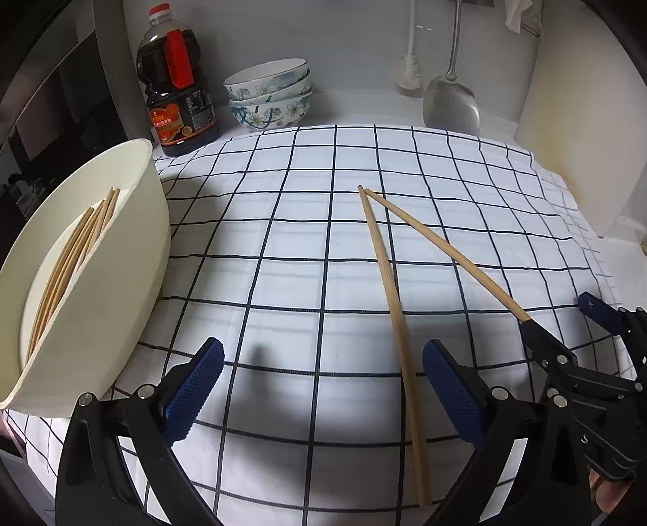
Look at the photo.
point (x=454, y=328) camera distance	13.7 centimetres.
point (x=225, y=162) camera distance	25.6 centimetres.
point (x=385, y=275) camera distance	16.1 centimetres.
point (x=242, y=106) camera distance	24.9 centimetres.
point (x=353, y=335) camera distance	14.0 centimetres.
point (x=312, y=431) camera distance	10.8 centimetres.
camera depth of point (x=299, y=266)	17.0 centimetres.
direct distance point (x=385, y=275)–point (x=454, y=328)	5.8 centimetres.
